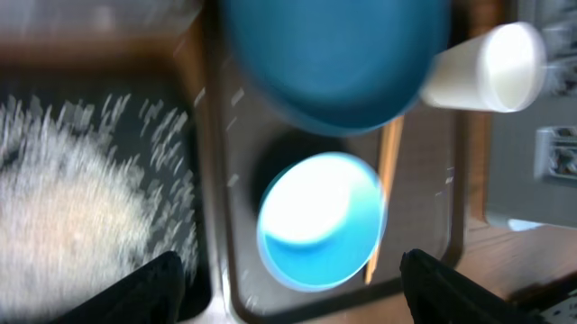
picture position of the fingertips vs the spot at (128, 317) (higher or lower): higher
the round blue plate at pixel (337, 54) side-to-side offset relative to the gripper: 0.05 m right
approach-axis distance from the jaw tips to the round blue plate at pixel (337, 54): 0.24 m
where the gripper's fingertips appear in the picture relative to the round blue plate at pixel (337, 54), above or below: below
